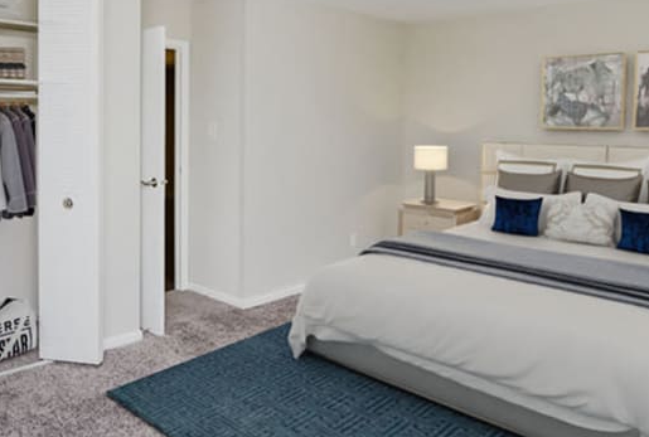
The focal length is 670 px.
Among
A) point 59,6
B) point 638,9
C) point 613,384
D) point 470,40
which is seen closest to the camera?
point 613,384

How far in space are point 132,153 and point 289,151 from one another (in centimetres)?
148

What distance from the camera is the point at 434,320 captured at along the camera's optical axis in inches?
127

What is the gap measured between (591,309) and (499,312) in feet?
1.34

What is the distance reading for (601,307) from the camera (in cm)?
304

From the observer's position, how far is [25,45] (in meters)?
4.29

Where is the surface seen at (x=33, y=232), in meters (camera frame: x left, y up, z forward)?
(1.93, -0.09, 4.42)

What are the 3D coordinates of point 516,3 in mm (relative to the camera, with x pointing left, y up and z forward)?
(-1534, 1729, 5384)

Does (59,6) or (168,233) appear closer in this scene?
(59,6)

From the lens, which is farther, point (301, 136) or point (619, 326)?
point (301, 136)

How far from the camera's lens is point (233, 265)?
17.0 ft

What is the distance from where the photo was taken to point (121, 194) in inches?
166

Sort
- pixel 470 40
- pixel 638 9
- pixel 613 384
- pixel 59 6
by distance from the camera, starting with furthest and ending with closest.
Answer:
pixel 470 40 → pixel 638 9 → pixel 59 6 → pixel 613 384

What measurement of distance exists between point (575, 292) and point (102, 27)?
291cm

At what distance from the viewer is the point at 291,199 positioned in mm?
5459

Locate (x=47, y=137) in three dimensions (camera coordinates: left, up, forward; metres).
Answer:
(1.57, 0.46, 3.79)

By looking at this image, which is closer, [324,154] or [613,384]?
[613,384]

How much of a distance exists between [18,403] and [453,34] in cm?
465

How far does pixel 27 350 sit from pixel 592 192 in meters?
3.87

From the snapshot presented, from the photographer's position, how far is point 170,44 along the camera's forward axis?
17.3 feet

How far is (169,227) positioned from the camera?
5.89m

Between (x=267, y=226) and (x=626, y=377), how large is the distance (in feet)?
10.4

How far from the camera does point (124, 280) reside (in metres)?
4.28
